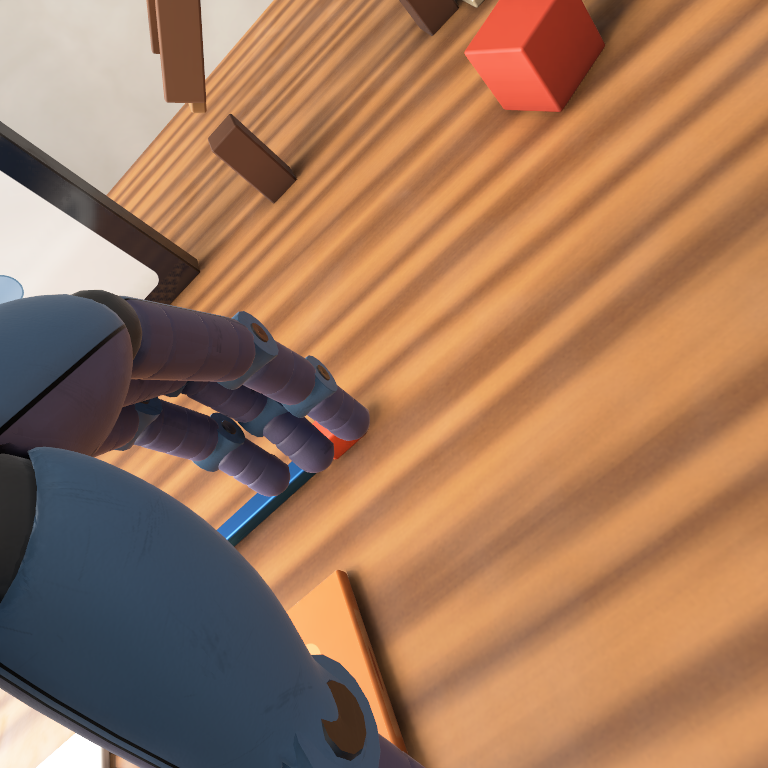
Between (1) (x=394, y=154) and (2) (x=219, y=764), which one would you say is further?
(1) (x=394, y=154)

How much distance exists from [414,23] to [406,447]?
1.339 feet

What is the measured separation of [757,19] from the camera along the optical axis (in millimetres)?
339

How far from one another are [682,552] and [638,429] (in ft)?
0.177

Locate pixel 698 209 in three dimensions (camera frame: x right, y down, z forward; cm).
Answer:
(14.4, -8.0, 31.0)

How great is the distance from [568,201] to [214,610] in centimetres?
33.0

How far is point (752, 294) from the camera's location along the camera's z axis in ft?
0.901

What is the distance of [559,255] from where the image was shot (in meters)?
0.351

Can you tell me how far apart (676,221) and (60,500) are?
1.004ft

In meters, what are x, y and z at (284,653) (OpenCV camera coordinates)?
(-0.014, 0.038, 0.094)

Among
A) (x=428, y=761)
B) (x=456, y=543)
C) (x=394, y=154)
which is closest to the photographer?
(x=428, y=761)

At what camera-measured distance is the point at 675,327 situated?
0.290 metres

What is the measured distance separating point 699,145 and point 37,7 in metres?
2.447

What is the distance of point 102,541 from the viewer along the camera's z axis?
0.080 m

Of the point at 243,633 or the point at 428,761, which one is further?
the point at 428,761

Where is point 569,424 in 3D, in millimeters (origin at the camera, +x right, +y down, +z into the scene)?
(83, 18, 302)

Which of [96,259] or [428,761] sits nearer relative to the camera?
[428,761]

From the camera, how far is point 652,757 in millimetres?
224

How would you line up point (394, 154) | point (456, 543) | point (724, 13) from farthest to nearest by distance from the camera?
point (394, 154), point (724, 13), point (456, 543)

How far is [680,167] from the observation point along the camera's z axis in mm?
327

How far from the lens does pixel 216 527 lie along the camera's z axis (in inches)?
17.06

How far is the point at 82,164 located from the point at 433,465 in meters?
2.546

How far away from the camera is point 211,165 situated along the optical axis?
0.736m
